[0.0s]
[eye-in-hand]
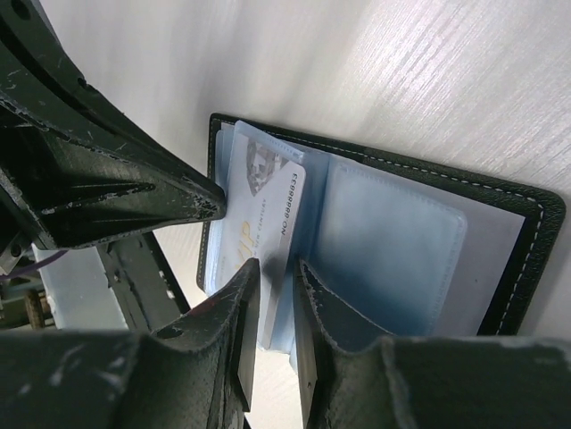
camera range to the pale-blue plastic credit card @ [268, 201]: 149 mm
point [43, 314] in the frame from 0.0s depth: 2586 mm
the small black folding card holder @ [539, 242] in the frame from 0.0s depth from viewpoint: 87 mm
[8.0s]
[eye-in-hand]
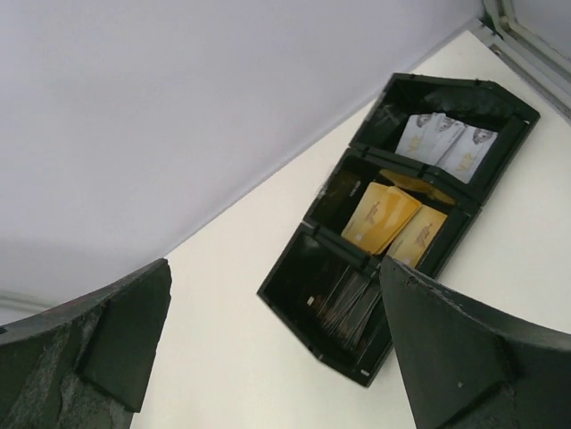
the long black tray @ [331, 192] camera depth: 485 mm
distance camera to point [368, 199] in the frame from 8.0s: 501 mm
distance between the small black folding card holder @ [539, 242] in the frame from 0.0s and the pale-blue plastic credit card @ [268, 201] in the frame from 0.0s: 96 mm
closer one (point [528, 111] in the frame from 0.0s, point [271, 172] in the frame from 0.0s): point [528, 111] in the frame from 0.0s
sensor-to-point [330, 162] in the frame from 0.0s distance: 133 mm
